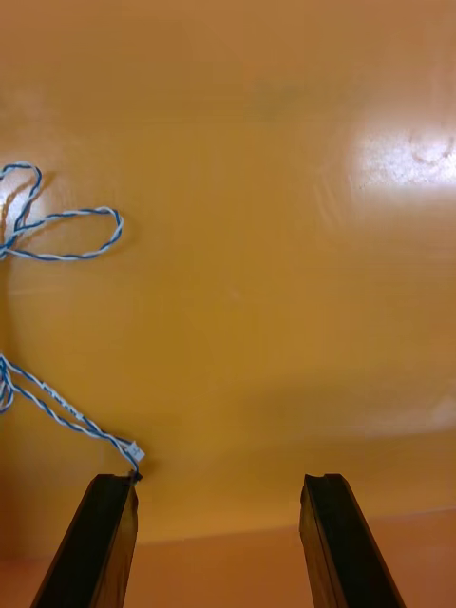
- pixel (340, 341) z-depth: 0.176 m.
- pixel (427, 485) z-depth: 0.192 m.
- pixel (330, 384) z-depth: 0.179 m.
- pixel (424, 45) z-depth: 0.155 m.
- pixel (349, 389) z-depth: 0.180 m.
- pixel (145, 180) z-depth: 0.158 m.
